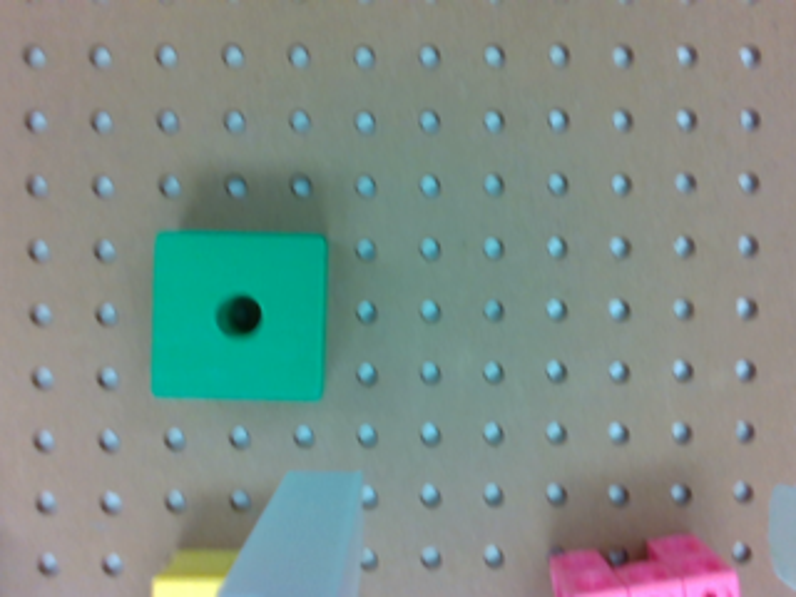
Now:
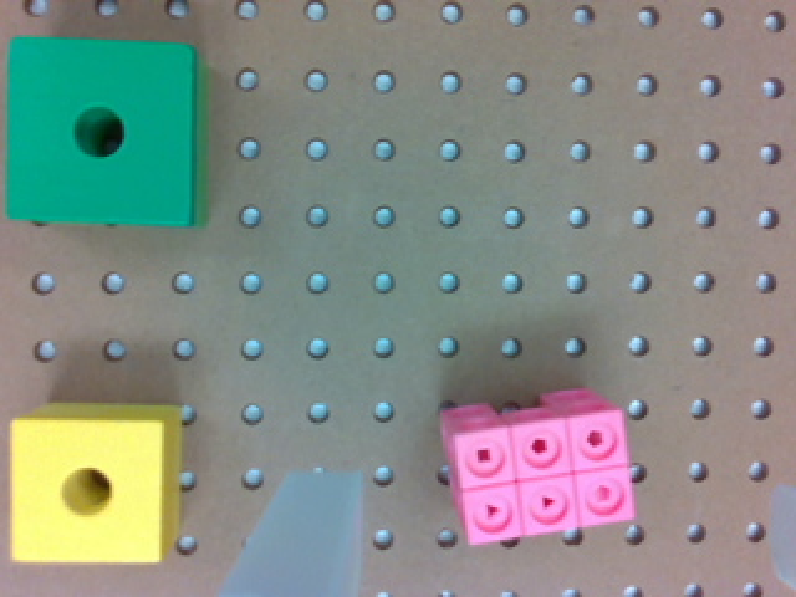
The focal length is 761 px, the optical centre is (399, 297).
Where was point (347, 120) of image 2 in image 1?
[458, 284]
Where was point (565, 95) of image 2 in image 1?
[669, 258]
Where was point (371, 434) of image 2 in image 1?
[482, 578]
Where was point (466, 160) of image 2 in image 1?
[572, 319]
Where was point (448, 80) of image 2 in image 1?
[555, 245]
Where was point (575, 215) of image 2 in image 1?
[680, 369]
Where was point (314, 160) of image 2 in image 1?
[428, 322]
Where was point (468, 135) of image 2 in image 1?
[575, 296]
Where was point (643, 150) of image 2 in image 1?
[744, 308]
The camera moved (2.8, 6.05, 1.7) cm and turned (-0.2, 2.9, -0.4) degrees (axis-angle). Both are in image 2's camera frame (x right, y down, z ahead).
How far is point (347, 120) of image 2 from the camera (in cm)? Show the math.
Match in image 1: (458, 284)
Lens distortion: small
Corrected for the turn = (458, 284) rotated by (0.2, -2.9, 0.4) degrees = (419, 282)
Parallax in y = 282 - 120 = 162 px
Pixels from centre = 282 - 297 = -15 px
Depth = (focal length · move down - pixels from centre · move ahead) / parallax = (761 · 6.05 - (-15) · 1.7) / 162 = (4604.05 - (-25.5)) / 162 = 4629.55 / 162 = 28.6 cm
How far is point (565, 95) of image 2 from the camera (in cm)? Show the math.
Match in image 1: (669, 258)
Lens distortion: small
Corrected for the turn = (669, 258) rotated by (0.2, -2.9, 0.4) degrees = (627, 258)
Parallax in y = 258 - 95 = 163 px
Pixels from centre = 258 - 297 = -39 px
Depth = (focal length · move down - pixels from centre · move ahead) / parallax = (761 · 6.05 - (-39) · 1.7) / 163 = (4604.05 - (-66.3)) / 163 = 4670.35 / 163 = 28.7 cm
